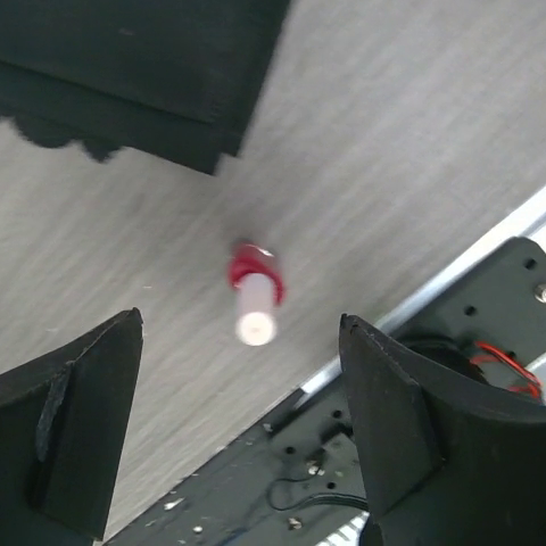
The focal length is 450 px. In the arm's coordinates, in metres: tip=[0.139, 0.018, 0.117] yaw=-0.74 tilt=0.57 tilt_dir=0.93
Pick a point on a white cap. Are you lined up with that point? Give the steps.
White cap: at (255, 298)
Going straight down, the gripper lands at: (247, 282)
Gap right in the image ≈ 0.003 m
Gap up in the image ≈ -0.004 m
Image right, in the arm's axes = (cos(yaw), sin(yaw)) = (cos(-0.74), sin(-0.74)) = (0.738, -0.674)
Image up, in the arm's axes = (-sin(yaw), cos(yaw)) = (0.674, 0.738)
Move = gap right × image right + gap up × image up = 0.003 × (0.738, -0.674) + (-0.004) × (0.674, 0.738) = (0.000, -0.005) m
Target = tip + move = (0.139, 0.018) + (0.000, -0.005) = (0.139, 0.013) m
Length of the move = √(0.000² + (-0.005)²) = 0.005 m
Lined up (within 0.02 m)? 0.005 < 0.02, so yes
